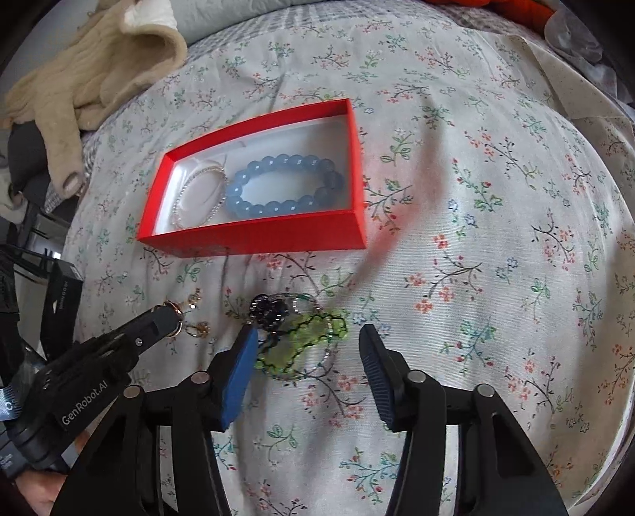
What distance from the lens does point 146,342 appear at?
11.9 centimetres

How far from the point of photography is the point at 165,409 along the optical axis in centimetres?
6.3

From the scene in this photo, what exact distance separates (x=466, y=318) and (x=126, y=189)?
0.453 meters

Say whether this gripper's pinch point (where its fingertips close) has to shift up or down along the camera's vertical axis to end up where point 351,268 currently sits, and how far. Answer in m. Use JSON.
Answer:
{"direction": "up", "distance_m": 0.037}

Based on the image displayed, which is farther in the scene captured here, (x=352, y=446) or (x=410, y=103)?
(x=410, y=103)

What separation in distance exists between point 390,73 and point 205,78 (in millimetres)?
313

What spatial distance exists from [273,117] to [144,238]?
144mm

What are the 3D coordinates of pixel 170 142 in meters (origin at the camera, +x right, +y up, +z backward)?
(-0.216, 0.195, -0.296)

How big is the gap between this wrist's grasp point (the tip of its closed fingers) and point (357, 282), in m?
0.052

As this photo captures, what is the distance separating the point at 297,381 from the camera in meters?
0.153

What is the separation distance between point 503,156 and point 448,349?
0.179m

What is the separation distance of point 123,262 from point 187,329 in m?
0.148

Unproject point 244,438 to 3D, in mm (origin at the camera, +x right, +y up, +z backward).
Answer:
(-51, -129, -148)

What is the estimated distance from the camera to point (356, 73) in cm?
24.5

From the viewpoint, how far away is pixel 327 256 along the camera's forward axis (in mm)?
175

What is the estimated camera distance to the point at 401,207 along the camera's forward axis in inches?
6.70

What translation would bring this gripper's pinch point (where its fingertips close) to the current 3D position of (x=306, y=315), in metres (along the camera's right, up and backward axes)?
(-0.004, 0.005, -0.034)

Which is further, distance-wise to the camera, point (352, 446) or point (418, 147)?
point (418, 147)

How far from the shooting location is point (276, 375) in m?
0.156

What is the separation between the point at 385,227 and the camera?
17.0cm

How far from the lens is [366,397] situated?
0.447ft

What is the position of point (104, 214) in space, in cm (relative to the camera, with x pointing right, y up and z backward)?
(-34.8, 9.2, -29.4)

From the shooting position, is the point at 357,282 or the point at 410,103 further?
the point at 410,103

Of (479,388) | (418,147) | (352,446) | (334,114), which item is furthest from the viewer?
(418,147)

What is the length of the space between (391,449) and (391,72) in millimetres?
402

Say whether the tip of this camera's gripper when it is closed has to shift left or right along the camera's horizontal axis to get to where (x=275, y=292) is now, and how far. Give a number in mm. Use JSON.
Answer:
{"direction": "left", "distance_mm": 27}

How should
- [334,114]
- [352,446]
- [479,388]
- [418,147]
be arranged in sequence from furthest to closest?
1. [418,147]
2. [334,114]
3. [352,446]
4. [479,388]
